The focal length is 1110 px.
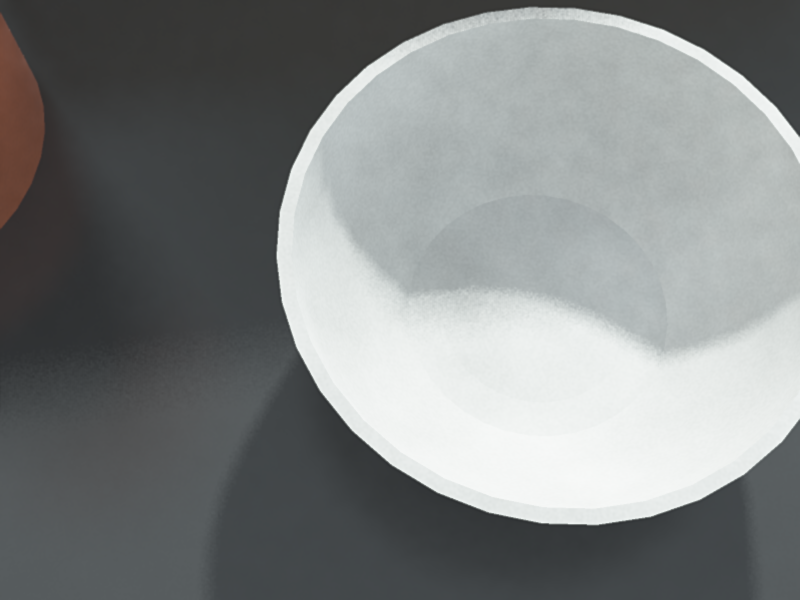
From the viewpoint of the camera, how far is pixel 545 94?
10.44 inches

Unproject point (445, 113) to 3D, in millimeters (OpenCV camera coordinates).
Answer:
(11, -44, 263)

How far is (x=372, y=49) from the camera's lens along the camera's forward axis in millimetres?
298

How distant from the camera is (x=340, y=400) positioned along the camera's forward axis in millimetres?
215

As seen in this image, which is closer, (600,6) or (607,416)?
(607,416)

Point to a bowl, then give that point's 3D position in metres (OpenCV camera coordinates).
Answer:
[551,265], at (0.037, -0.008, 0.270)

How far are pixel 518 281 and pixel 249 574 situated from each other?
9.3 cm

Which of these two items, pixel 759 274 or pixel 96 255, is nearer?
pixel 759 274

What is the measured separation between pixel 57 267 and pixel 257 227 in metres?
0.050

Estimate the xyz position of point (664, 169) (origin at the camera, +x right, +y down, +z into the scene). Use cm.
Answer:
(6.3, -3.1, 26.5)

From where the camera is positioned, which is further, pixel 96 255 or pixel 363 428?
pixel 96 255

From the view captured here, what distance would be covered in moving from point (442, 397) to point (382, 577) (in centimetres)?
4.2

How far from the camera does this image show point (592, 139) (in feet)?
0.885

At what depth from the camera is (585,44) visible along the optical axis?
25.5 cm

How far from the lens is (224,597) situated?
0.243 m

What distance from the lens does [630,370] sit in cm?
25.9

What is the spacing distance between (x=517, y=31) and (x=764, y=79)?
0.083 m

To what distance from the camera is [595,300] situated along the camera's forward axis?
266 mm
